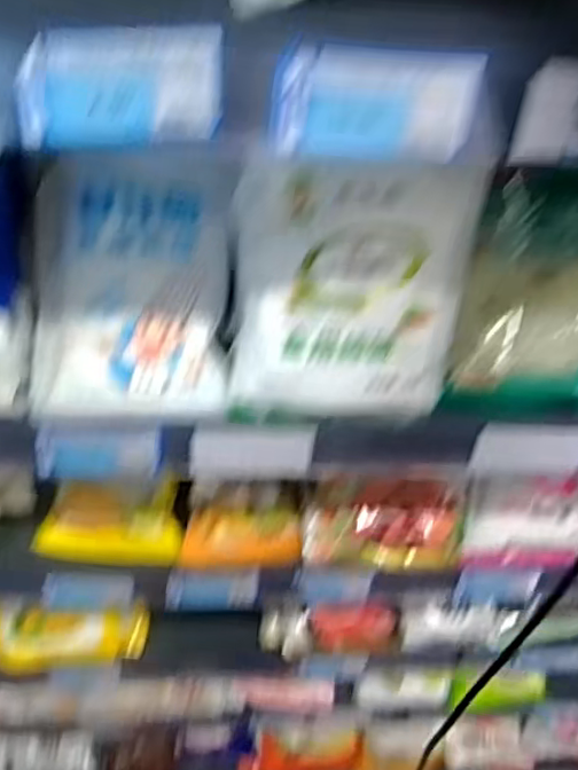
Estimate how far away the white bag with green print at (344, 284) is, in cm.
46.9
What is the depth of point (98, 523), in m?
0.673
